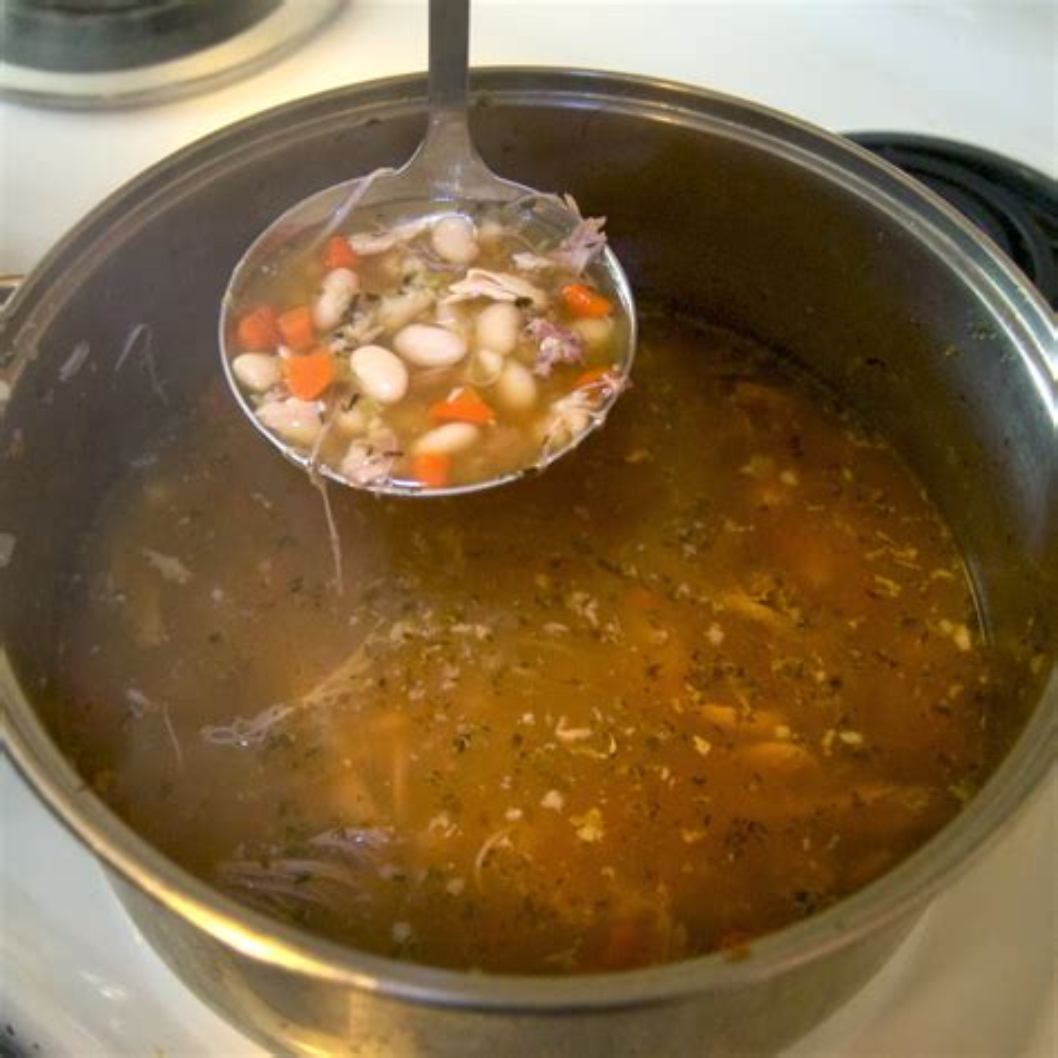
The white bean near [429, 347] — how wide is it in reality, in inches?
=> 0.4 in.
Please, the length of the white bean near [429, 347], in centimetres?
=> 1.6 cm.
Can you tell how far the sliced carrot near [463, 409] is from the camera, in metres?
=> 0.446 m.
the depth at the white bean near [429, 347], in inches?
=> 17.7 in.
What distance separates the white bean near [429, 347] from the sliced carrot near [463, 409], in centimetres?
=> 1.6 cm.
